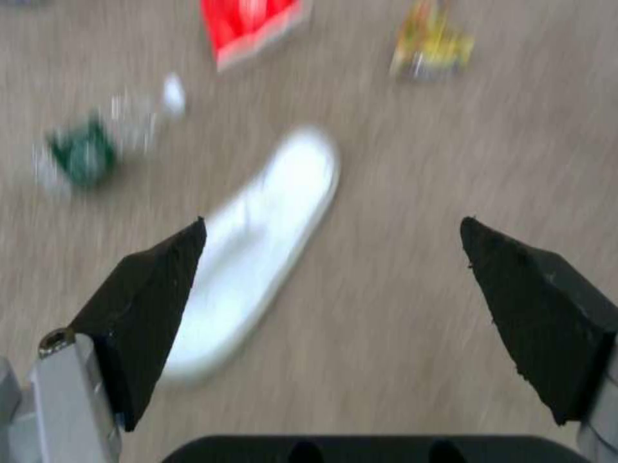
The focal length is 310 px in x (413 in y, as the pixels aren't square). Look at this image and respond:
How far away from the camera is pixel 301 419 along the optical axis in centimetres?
28.6

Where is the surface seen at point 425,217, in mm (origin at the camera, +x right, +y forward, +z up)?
(129, 346, 10)

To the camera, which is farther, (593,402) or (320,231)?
(320,231)

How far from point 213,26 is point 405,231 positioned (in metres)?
0.313

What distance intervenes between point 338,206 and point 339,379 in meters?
0.137

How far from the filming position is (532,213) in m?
0.348

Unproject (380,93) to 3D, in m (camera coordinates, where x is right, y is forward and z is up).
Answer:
(0.090, 0.397, 0.129)

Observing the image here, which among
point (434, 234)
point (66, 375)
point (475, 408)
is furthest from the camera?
point (434, 234)

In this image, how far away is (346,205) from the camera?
0.350 m

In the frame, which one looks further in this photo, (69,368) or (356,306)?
(356,306)

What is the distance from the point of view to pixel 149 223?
13.47 inches

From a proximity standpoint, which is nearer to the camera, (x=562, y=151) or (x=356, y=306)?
(x=356, y=306)

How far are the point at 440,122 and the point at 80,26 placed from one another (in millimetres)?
495

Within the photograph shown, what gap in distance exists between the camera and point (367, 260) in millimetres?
331

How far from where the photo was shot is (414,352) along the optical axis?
303mm

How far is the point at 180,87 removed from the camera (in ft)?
1.299

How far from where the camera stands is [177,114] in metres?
0.385

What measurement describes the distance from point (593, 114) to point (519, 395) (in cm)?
29.4

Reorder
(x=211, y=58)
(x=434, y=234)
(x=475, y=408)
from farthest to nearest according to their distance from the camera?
(x=211, y=58) → (x=434, y=234) → (x=475, y=408)

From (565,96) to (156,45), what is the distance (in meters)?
0.539

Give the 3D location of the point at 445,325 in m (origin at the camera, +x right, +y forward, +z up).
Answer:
(0.137, 0.311, -0.073)

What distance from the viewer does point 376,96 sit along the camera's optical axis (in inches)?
15.57

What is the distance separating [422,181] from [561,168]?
0.169 meters
